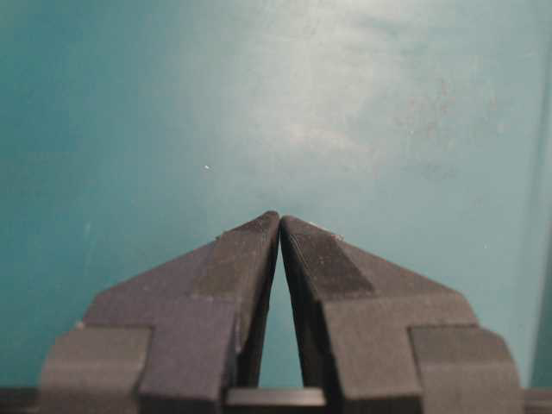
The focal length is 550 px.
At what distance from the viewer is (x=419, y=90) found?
0.241 meters

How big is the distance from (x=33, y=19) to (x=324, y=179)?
6.53 inches

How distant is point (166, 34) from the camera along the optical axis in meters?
0.259

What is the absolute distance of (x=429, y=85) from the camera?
0.243m

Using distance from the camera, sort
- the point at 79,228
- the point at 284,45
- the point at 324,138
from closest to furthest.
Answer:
the point at 79,228 < the point at 324,138 < the point at 284,45

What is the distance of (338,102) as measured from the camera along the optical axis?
0.773 feet

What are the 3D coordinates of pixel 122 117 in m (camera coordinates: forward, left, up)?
(0.227, 0.059, 0.036)

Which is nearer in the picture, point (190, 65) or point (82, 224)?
point (82, 224)

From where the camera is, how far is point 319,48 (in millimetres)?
256

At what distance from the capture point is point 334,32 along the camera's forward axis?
0.263m

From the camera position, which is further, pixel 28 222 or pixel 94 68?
pixel 94 68

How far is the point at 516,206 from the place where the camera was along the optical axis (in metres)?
0.207

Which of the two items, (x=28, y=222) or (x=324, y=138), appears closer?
(x=28, y=222)

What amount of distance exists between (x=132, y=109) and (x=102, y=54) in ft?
0.128

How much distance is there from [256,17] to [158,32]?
0.048 meters

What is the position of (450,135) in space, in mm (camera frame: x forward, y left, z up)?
(226, -76, 28)

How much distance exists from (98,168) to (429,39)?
16.5cm

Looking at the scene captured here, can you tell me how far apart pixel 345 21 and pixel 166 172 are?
0.406 ft

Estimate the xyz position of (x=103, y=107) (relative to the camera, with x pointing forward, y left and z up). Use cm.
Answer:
(23.0, 6.8, 4.1)

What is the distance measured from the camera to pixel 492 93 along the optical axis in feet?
0.792

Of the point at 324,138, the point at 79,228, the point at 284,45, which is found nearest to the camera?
the point at 79,228

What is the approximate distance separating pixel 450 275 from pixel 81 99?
6.45 inches

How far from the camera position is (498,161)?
8.62 inches
